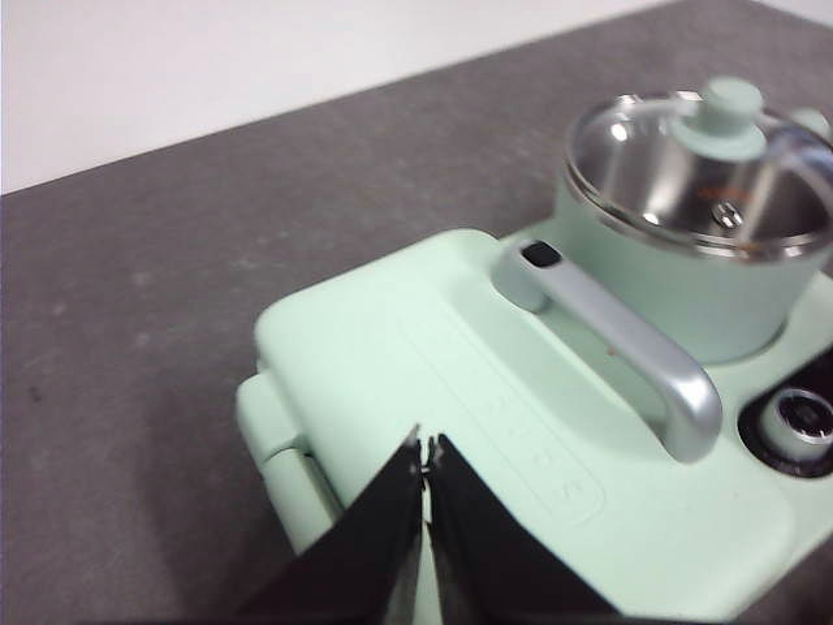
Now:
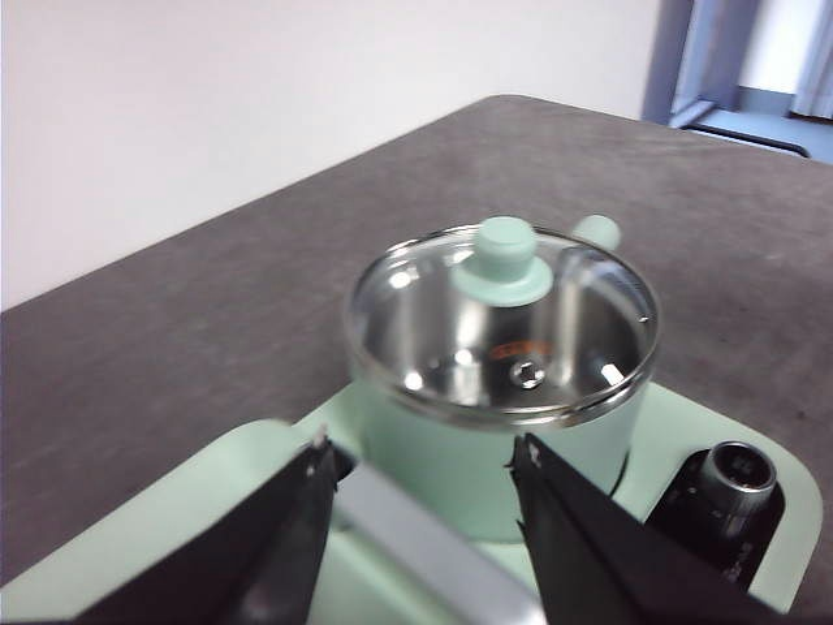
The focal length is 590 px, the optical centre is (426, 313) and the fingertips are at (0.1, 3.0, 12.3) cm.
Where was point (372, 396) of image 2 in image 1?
[577, 219]
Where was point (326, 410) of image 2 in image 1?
[520, 236]
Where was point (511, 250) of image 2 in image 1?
[738, 108]
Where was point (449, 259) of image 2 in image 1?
[665, 120]
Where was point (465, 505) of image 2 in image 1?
[651, 311]
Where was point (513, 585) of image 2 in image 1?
[683, 354]
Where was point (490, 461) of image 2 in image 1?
[676, 281]
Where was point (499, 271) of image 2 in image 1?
[719, 127]
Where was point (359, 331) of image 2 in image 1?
[577, 162]
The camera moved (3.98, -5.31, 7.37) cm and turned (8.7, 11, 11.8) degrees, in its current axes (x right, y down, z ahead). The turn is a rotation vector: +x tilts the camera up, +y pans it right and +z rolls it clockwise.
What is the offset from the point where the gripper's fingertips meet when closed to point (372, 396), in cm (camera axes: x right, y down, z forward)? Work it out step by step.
Match in image 1: (577, 219)
Lens distortion: small
Without the rotation = (577, 219) rotated by (-8.7, -11, -11.8) degrees = (448, 294)
Parallax in y = 294 - 396 = -102 px
Pixels from centre = 294 - 313 = -19 px
Depth = (focal length · move down - pixels from centre · move ahead) / parallax = (590 · (-5.31) - (-19) · 7.37) / (-102) = (-3132.9 - (-140.03)) / (-102) = -2992.87 / (-102) = 29.3 cm
Right of the camera = (x - centre x) · depth / focal length = (372 - 426) · 29.3 / 590 = -2.7 cm
Down from the camera = (y - centre y) · depth / focal length = (396 - 313) · 29.3 / 590 = 4.1 cm
Offset = (right, down, depth) - fingertips = (-2.7, 4.1, 29.3) - (0.1, 3.0, 12.3) = (-2.8, 1.1, 17.0) cm
If I closed now, would that point be between the fingertips? no
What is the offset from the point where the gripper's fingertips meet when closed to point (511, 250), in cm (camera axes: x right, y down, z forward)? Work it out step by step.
Match in image 1: (738, 108)
Lens distortion: small
Without the rotation = (738, 108) rotated by (-8.7, -11, -11.8) degrees = (562, 173)
Parallax in y = 173 - 250 = -77 px
Pixels from centre = 173 - 313 = -140 px
Depth = (focal length · move down - pixels from centre · move ahead) / parallax = (590 · (-5.31) - (-140) · 7.37) / (-77) = (-3132.9 - (-1031.8)) / (-77) = -2101.1 / (-77) = 27.3 cm
Right of the camera = (x - centre x) · depth / focal length = (511 - 426) · 27.3 / 590 = 3.9 cm
Down from the camera = (y - centre y) · depth / focal length = (250 - 313) · 27.3 / 590 = -2.9 cm
Offset = (right, down, depth) - fingertips = (3.9, -2.9, 27.3) - (0.1, 3.0, 12.3) = (3.8, -5.9, 15.0) cm
If I closed now, would that point be between the fingertips? no
